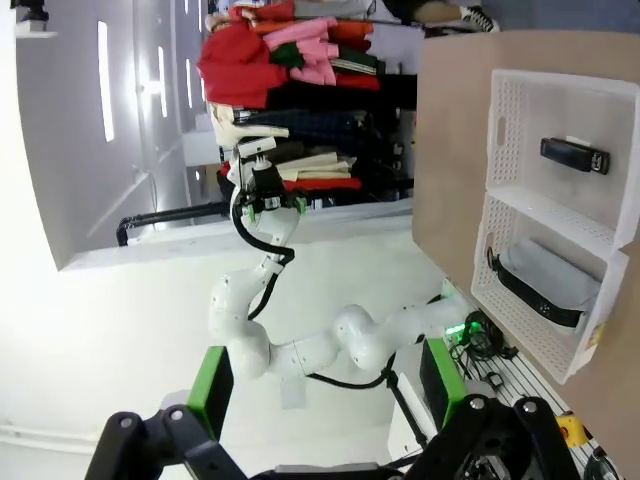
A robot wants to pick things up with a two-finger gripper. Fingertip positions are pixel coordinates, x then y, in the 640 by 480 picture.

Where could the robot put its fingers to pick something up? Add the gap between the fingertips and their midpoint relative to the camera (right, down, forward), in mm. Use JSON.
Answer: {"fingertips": [[570, 170], [573, 137]], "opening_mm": 50, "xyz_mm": [369, -136, 433]}

